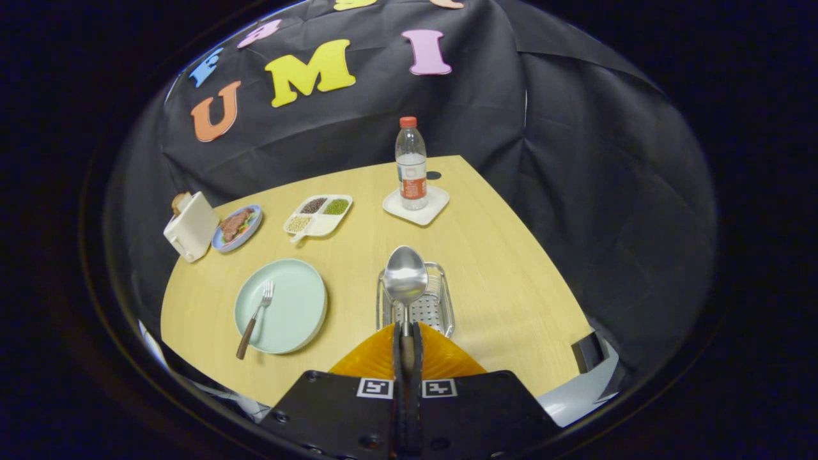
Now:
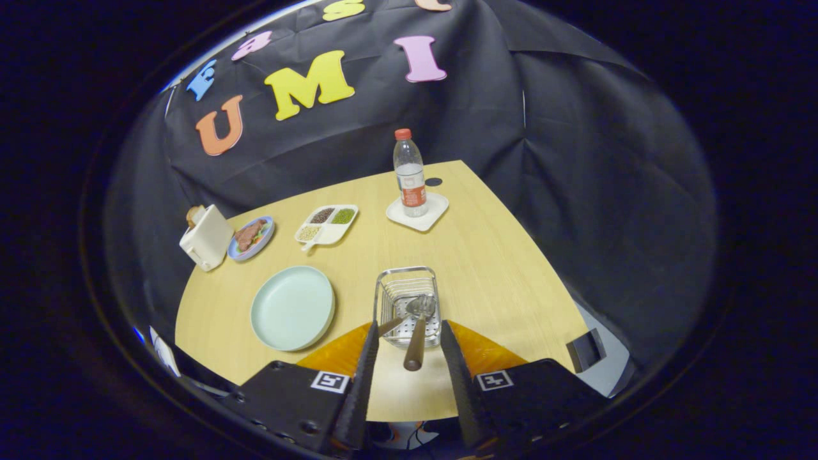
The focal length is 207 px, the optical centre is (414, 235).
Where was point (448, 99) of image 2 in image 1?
[450, 94]
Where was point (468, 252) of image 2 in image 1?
[470, 248]
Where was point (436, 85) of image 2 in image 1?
[440, 79]
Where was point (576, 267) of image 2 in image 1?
[568, 268]
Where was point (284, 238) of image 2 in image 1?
[272, 228]
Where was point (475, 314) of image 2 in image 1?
[480, 314]
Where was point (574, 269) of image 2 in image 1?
[567, 270]
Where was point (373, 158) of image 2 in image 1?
[370, 149]
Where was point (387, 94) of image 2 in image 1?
[389, 85]
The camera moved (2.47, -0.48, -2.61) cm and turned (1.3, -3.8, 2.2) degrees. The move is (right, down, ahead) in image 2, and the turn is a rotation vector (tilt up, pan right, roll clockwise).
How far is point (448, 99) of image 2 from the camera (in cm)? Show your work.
Match in image 1: (450, 94)
Lens distortion: too large to triangulate
Estimated depth ≈ 66.6 cm
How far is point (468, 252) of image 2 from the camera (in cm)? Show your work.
Match in image 1: (470, 248)
Lens distortion: small
Without the rotation = (470, 248) rotated by (-1.3, 3.8, -2.2) degrees = (486, 251)
Parallax in x = 486 − 468 = 18 px
Pixels from centre = 486 − 414 = 72 px
Depth = (focal length × move right − pixels from centre × move ahead) ÷ parallax = (207 × 2.47 − 72 × (-2.61)) ÷ 18 = (511.29 − (-187.92)) ÷ 18 = 699.21 ÷ 18 = 38.8 cm
